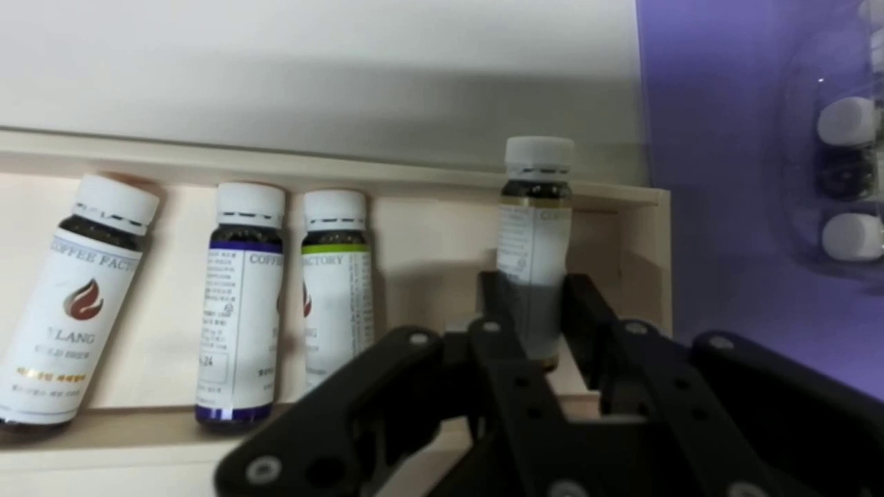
d(the green-banded bottle at pixel [337, 297], the slanted bottle at pixel [73, 297])	79 mm
the purple-banded bottle at pixel [239, 310] tip-to-tip length	80 mm
range to the purple mat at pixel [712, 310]	231 mm
